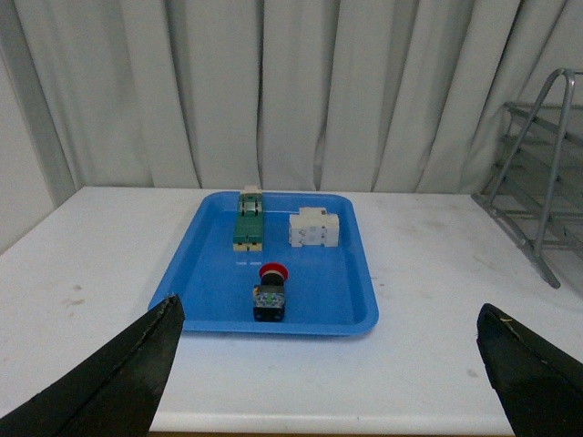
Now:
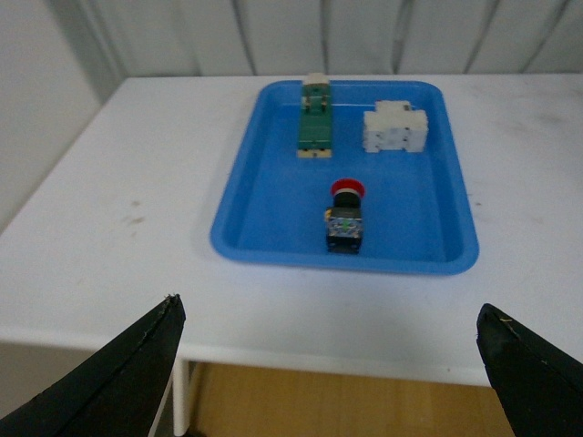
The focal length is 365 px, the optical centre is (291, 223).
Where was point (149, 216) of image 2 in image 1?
[90, 297]
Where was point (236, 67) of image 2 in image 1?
[185, 181]
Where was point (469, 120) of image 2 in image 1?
[374, 224]
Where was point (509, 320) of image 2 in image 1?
on the gripper
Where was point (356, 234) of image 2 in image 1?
[279, 305]
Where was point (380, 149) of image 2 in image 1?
[303, 244]
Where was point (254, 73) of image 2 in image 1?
[200, 186]
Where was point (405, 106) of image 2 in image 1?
[323, 211]
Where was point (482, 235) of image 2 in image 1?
[385, 308]
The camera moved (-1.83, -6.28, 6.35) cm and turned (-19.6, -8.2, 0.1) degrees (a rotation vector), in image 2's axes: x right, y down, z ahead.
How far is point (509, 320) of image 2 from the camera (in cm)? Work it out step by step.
Match in image 1: it moves with the camera, so can't triangulate
Depth ≈ 8.8 cm
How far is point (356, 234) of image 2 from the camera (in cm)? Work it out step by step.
Match in image 1: (279, 305)
Lens distortion: small
Without the rotation = (279, 305) rotated by (19.6, 8.2, -0.1) degrees = (332, 178)
Shift in y = 178 - 234 = -56 px
Pixels from centre = 178 - 223 = -45 px
Depth = (focal length × move down - pixels from centre × move ahead) / shift = (365 × (-6.28) - (-45) × 6.35) / (-56) = (-2292.2 - (-285.75)) / (-56) = -2006.45 / (-56) = 35.8 cm
